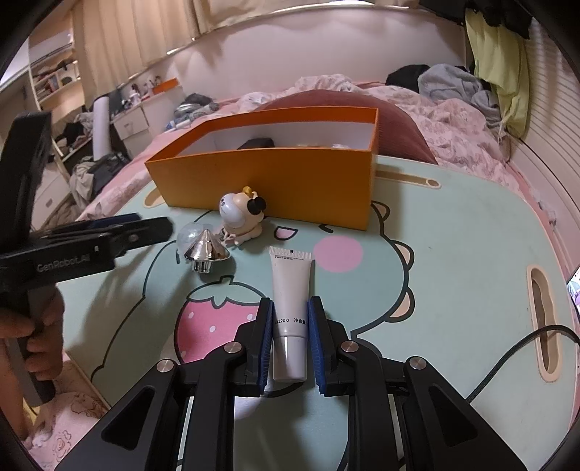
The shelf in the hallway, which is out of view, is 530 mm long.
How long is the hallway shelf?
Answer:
The hallway shelf is 530 mm long.
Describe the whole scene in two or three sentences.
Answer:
A pale green table with a printed cartoon-like design holds an open orange-brown box, a white tube, a small pale figurine and a shiny silver cone-shaped item. Black gripper fingers reach in from the bottom, and a hand holding a black device is at the left. Behind the table are pink bedding, piled clothes and curtains in a cluttered room.
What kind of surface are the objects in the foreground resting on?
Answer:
They are resting on a pale green tabletop decorated with pink shapes and dark outlines.
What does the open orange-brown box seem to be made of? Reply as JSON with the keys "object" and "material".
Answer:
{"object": "open orange-brown box", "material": "wood"}
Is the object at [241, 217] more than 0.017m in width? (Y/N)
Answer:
Y.
